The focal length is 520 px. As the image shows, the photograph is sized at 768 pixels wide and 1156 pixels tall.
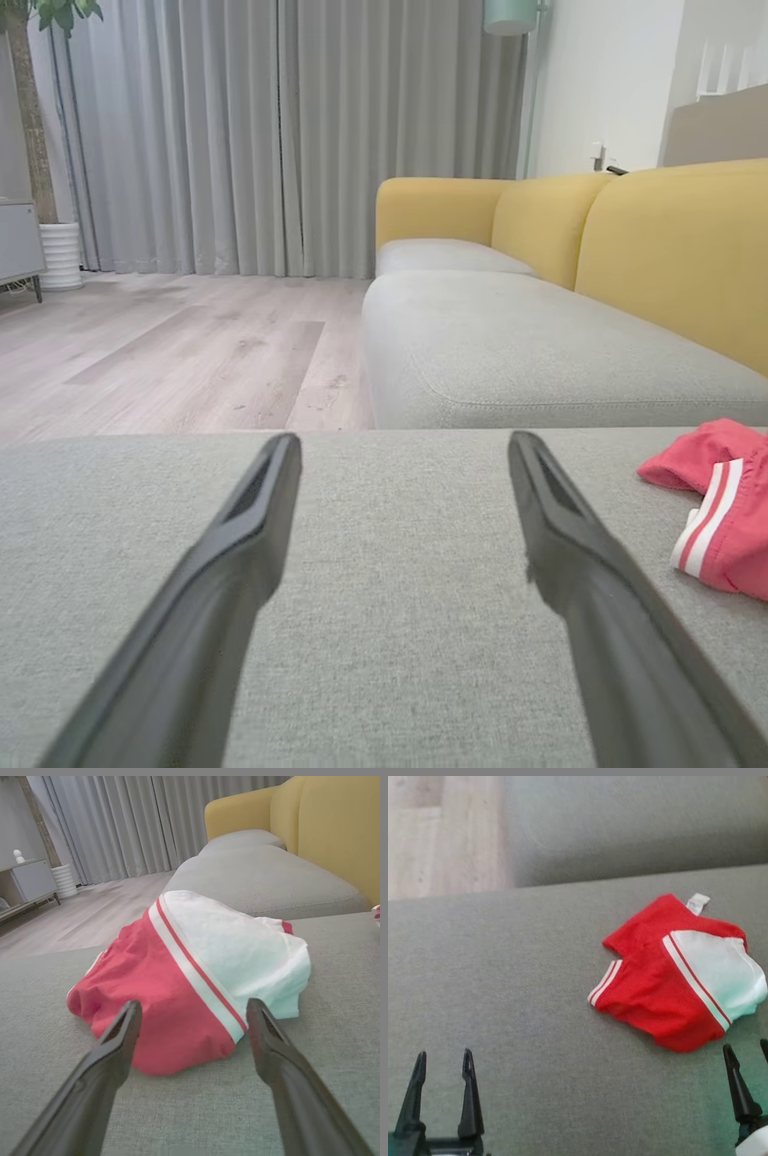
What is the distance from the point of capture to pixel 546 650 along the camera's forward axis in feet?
0.75

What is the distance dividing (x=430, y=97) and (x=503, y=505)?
3593 mm

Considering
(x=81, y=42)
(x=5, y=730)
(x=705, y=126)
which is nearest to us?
(x=5, y=730)

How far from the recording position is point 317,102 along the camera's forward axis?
3.36m

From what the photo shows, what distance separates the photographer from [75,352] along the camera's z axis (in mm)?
1907

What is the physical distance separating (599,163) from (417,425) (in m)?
2.00

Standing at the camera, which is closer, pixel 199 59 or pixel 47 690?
pixel 47 690

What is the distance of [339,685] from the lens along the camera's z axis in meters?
0.21

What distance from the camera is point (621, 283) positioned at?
53.27 inches

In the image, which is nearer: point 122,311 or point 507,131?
point 122,311

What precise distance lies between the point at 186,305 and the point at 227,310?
0.27m

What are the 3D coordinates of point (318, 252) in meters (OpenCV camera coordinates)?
(-0.439, -0.903, 3.648)

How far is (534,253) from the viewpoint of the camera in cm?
203.7

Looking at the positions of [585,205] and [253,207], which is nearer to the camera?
[585,205]

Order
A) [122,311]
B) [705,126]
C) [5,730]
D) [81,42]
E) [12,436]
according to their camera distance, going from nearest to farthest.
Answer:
[5,730]
[12,436]
[705,126]
[122,311]
[81,42]

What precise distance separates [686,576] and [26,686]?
12.64 inches

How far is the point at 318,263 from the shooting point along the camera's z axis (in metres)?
3.67

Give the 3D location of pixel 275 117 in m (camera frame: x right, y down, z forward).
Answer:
(-0.689, -1.684, 3.379)

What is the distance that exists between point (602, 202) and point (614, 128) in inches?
31.42

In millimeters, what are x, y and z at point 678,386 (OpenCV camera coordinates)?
(408, 4, 706)

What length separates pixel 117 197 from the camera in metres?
3.48

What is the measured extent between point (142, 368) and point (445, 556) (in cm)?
168.8

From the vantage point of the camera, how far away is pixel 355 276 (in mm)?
3694
